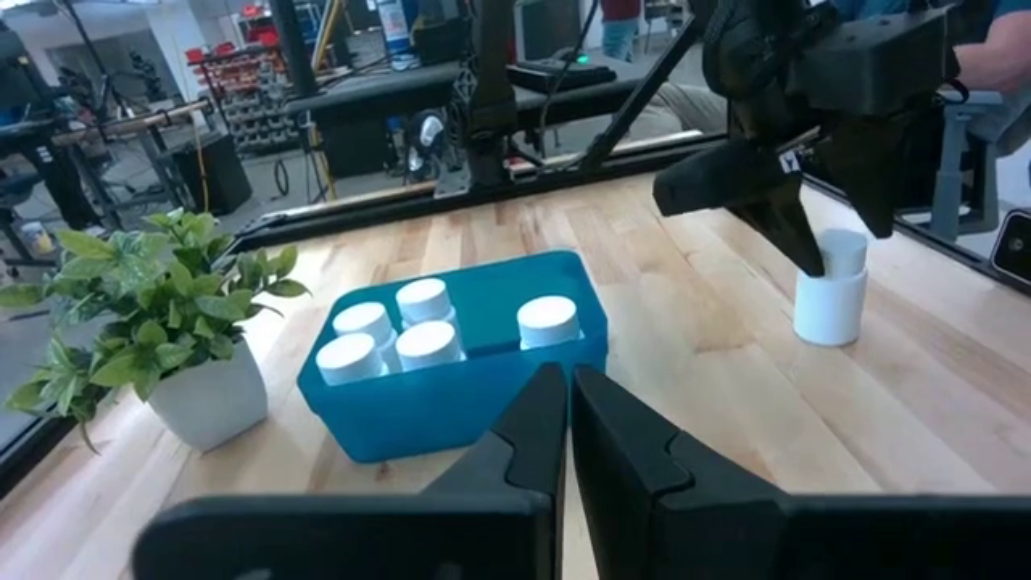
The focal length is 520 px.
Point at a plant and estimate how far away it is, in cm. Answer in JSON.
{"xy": [158, 281], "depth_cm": 30.9}
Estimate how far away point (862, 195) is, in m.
0.331
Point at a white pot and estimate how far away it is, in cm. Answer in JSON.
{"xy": [210, 401], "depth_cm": 35.5}
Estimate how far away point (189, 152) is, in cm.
338.6
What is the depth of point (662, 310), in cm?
41.6
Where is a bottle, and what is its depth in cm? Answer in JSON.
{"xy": [545, 316], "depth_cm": 30.9}
